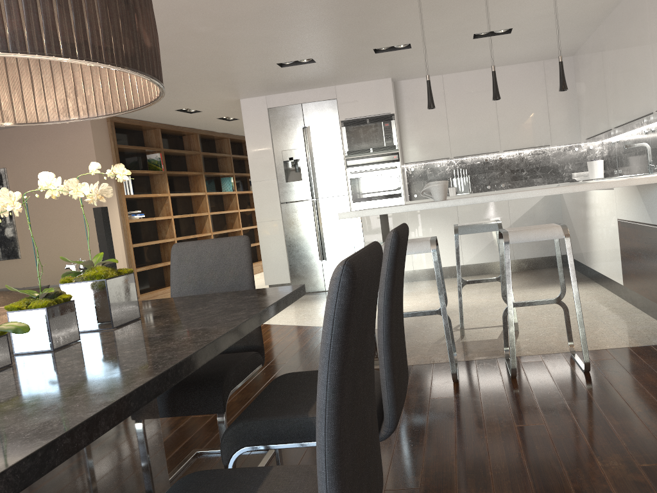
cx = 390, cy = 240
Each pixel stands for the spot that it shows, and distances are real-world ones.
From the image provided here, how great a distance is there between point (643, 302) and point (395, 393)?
321 centimetres

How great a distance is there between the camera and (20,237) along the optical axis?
7247mm

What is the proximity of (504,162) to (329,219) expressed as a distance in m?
2.38

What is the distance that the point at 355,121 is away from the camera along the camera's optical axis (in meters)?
6.89

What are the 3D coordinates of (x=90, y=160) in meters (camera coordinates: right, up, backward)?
(-3.63, 0.98, -6.84)

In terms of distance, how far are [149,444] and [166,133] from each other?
7.50m

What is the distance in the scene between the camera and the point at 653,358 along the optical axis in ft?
10.3

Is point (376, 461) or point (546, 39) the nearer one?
point (376, 461)

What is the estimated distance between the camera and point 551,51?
21.0 ft

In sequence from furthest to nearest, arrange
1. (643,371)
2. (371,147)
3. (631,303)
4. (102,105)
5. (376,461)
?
(371,147), (631,303), (643,371), (102,105), (376,461)

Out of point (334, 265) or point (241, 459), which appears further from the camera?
point (334, 265)

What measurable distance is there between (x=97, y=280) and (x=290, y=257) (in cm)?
548

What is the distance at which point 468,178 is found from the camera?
716 centimetres

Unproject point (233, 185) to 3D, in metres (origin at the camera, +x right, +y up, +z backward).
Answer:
(-2.71, 0.96, -9.71)

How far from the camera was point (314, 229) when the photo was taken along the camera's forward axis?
7.05 m

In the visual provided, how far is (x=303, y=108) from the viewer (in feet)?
22.7

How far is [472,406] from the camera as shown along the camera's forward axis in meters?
2.75

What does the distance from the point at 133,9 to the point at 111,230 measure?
20.6 ft

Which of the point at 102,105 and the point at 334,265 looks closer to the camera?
the point at 102,105

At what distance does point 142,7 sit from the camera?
4.60ft

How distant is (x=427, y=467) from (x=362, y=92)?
5391 millimetres

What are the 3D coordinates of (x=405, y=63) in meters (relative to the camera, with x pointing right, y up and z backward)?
(0.17, 1.94, -6.15)

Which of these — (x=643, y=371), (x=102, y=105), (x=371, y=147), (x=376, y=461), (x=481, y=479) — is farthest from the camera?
(x=371, y=147)
